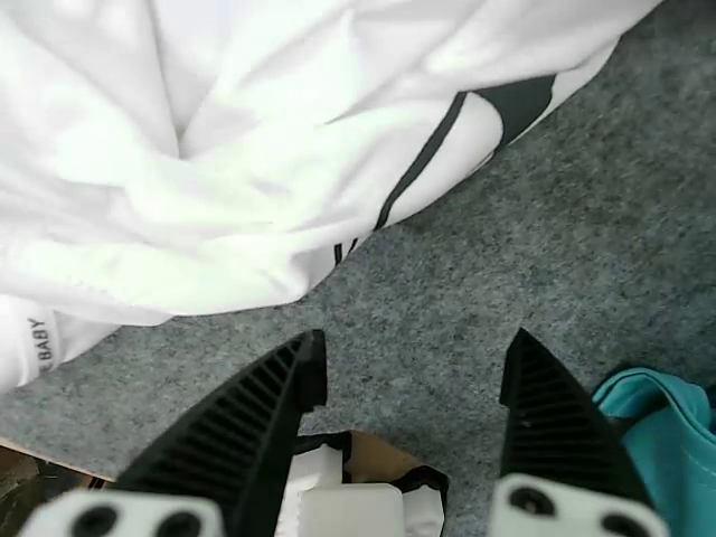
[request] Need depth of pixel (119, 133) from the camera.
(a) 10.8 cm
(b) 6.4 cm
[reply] a
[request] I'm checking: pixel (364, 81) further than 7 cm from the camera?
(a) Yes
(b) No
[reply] a
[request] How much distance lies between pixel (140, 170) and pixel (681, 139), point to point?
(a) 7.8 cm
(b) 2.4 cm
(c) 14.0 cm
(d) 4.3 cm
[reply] c
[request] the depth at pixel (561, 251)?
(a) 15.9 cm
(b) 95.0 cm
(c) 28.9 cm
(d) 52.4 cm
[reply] a
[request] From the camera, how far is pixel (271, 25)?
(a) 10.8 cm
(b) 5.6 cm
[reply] a
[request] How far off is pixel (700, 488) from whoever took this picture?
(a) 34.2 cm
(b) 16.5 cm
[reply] b
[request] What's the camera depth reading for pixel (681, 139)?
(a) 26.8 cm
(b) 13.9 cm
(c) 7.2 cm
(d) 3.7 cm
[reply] b
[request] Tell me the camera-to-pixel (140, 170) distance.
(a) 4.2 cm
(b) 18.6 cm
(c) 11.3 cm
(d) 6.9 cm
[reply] c
